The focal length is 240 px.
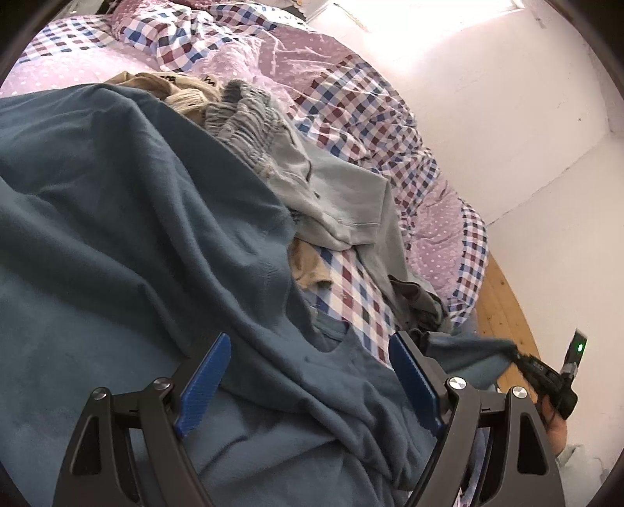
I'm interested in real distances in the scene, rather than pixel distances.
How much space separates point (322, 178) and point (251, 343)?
1.093 feet

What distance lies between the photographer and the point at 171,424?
0.052 meters

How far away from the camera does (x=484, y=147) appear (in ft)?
3.008

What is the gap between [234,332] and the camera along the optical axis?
0.144m

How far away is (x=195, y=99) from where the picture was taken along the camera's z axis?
6.78 inches

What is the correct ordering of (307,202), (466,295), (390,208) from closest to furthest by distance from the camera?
(307,202) < (390,208) < (466,295)

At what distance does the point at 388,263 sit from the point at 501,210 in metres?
1.316

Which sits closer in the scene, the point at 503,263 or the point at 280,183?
the point at 280,183

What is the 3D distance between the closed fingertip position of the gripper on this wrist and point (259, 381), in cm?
5.3

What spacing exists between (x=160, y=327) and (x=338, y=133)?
536 mm

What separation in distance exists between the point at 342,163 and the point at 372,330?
308mm

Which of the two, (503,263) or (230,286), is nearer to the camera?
(230,286)

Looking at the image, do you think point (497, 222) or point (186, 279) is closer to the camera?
point (186, 279)

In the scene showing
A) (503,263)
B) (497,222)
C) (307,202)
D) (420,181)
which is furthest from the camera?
(497,222)

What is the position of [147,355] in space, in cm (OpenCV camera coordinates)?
(-9.3, 5.0, 11.1)

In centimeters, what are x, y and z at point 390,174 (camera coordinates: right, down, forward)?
(26.2, -29.8, 67.4)

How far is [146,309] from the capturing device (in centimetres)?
12.2

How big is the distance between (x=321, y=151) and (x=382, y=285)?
30.0cm

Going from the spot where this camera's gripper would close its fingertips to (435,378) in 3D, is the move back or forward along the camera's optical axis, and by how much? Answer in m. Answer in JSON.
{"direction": "back", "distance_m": 0.058}

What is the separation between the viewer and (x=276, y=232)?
18.7 cm

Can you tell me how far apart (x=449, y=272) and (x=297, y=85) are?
713mm

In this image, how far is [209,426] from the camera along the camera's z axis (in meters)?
0.113

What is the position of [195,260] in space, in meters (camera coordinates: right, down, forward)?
(-0.063, -0.005, 0.126)

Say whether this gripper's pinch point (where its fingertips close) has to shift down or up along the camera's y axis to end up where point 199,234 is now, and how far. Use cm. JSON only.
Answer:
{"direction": "up", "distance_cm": 5.6}

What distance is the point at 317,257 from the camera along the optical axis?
0.298m

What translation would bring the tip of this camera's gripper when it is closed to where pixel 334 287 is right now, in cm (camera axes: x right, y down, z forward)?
(3.9, -1.0, 19.8)

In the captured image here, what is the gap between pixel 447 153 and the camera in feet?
3.287
